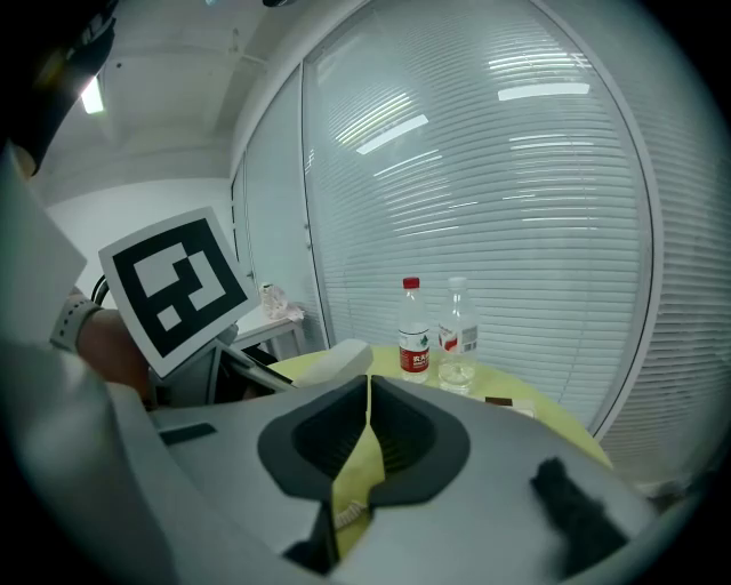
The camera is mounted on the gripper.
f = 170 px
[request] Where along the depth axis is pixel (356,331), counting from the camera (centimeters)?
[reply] About 74.2 centimeters.
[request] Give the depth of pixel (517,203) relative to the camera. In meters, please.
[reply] 0.291 meters or so.
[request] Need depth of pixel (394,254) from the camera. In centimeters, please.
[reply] About 53.6 centimeters.
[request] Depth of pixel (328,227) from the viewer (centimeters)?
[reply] Its depth is about 70.7 centimeters.
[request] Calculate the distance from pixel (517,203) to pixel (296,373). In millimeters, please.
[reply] roughly 702 millimeters
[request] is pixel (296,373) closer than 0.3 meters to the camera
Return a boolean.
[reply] false
